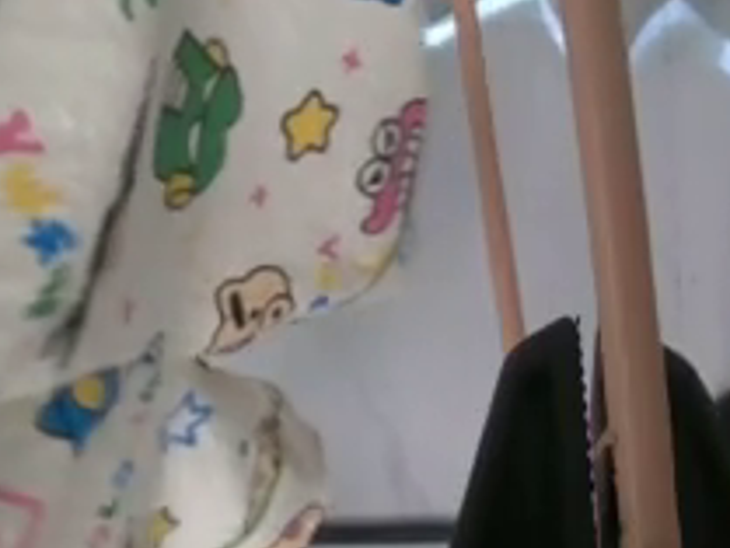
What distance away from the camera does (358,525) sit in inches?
41.53

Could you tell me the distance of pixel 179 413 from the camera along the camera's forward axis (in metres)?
0.409

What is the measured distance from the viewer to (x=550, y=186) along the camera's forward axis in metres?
1.136

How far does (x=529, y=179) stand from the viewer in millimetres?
1141

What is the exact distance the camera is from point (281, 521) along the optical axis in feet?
1.576
